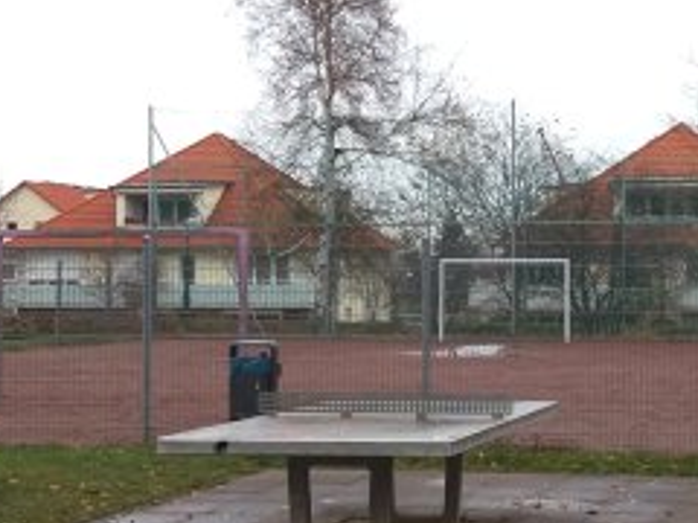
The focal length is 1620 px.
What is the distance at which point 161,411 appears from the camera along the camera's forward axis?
1904 centimetres

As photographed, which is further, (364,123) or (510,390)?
(364,123)

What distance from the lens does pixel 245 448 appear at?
8199mm

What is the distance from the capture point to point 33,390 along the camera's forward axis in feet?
63.5

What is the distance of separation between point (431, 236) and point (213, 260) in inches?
207

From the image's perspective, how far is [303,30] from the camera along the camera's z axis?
41943 mm

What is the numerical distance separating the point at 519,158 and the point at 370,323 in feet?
62.5

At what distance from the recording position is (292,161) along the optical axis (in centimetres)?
4112

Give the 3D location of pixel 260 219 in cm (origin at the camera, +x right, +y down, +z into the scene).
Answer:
(-202, -97, 3769)

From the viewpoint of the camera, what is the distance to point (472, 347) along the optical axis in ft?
55.2

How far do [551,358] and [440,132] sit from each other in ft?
79.1

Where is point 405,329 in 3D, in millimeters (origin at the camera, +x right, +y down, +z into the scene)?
(558, 668, 15801)

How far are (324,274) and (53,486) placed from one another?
19.1 ft

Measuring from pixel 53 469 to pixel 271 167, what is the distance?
91.8 ft

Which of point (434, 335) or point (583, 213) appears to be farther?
point (583, 213)

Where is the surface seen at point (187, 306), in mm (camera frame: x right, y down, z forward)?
(-1774, 502, 18180)

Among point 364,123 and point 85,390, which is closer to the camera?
point 85,390

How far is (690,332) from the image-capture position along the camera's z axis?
52.7 feet

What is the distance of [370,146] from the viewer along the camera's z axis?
4105 centimetres

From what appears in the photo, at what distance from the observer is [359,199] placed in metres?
36.1

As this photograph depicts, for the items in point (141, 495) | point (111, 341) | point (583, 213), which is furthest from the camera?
point (583, 213)

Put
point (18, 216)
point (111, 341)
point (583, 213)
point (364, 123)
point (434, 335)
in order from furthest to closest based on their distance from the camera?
point (18, 216)
point (364, 123)
point (583, 213)
point (111, 341)
point (434, 335)

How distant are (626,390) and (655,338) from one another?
2.70 m
